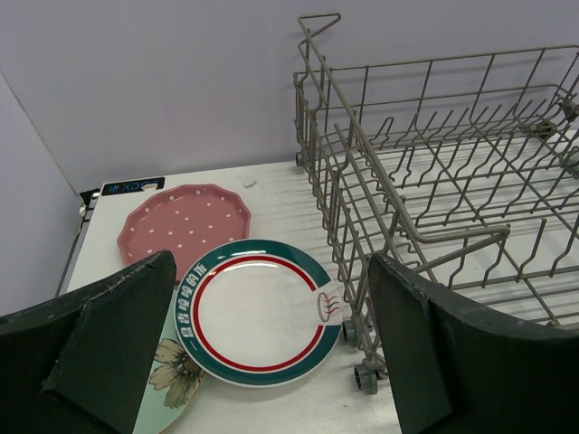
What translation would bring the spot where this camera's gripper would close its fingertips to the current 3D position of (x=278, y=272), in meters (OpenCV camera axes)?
(-0.001, 0.054, 0.333)

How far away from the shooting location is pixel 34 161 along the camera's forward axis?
0.528 m

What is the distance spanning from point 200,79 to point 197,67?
1.8cm

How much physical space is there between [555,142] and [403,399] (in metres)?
0.708

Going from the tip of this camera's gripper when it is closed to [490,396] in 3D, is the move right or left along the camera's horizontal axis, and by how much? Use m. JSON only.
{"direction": "right", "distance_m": 0.043}

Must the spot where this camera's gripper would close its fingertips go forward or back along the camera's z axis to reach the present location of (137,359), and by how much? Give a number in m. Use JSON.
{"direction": "back", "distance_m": 0.034}

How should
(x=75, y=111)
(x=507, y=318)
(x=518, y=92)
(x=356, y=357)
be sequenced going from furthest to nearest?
(x=518, y=92) > (x=75, y=111) > (x=356, y=357) > (x=507, y=318)

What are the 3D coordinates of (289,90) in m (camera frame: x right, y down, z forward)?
(0.010, -0.211, 0.576)

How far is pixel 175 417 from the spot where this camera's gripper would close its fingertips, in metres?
0.290

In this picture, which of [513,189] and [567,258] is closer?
[567,258]

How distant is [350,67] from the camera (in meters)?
0.560

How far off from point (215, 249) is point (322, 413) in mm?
240

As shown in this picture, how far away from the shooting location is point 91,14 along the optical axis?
18.02 inches

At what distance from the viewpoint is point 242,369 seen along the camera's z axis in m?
0.386

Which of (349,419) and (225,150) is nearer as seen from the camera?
(349,419)

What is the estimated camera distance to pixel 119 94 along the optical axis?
536 mm

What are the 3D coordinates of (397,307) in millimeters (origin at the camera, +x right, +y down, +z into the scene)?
(36, 28, 112)

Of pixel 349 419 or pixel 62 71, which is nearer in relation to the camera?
pixel 349 419

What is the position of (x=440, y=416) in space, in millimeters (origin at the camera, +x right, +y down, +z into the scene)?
(37, 46, 82)

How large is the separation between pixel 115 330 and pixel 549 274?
21.01 inches

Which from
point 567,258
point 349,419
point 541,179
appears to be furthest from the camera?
point 541,179

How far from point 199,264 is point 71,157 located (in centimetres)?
32.4

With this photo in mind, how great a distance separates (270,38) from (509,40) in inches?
15.40

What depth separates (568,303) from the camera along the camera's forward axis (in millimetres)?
432

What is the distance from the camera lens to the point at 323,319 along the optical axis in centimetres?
42.8

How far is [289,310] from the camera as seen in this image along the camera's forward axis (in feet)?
1.446

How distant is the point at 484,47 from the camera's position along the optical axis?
573mm
